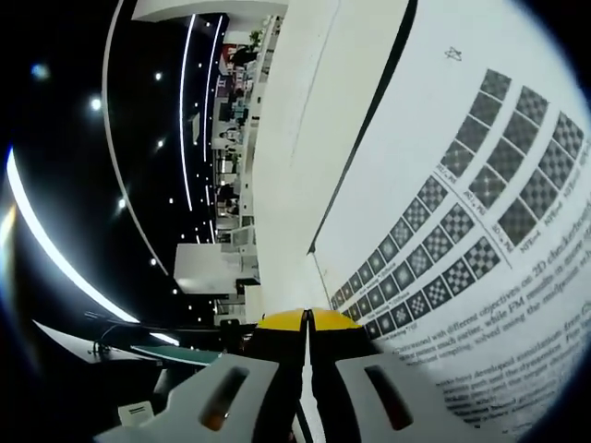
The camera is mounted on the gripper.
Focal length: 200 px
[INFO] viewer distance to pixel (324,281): 0.13 meters.
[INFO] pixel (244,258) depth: 3.85 meters.
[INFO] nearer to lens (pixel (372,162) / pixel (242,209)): Pixel (372,162).
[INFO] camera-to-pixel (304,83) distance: 0.19 meters.
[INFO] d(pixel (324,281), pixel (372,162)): 0.08 meters.
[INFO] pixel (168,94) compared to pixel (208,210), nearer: Pixel (168,94).
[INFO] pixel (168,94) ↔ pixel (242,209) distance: 3.33 meters.
